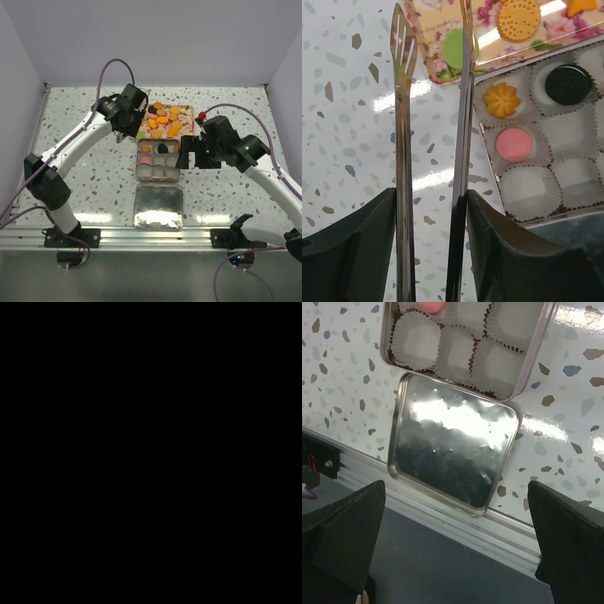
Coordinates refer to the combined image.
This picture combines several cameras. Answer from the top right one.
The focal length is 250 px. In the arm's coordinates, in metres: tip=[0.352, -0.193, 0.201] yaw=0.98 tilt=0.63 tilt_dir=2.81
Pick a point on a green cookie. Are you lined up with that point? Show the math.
Green cookie: at (453, 49)
Going straight down, the gripper lands at: (462, 138)
Error right in the image ≈ -0.012 m
Error up in the image ≈ 0.110 m
Image right, in the arm's axes = (cos(yaw), sin(yaw)) = (cos(0.98), sin(0.98)) = (0.557, 0.830)
Image up, in the arm's axes = (-sin(yaw), cos(yaw)) = (-0.830, 0.557)
Move = error right × image right + error up × image up = -0.012 × (0.557, 0.830) + 0.110 × (-0.830, 0.557) = (-0.098, 0.051) m
Goal = tip + move = (0.352, -0.193) + (-0.098, 0.051) = (0.254, -0.142) m
Length of the move = √((-0.098)² + 0.051²) = 0.110 m
Lined up (within 0.02 m)? 0.110 ≥ 0.02, so no
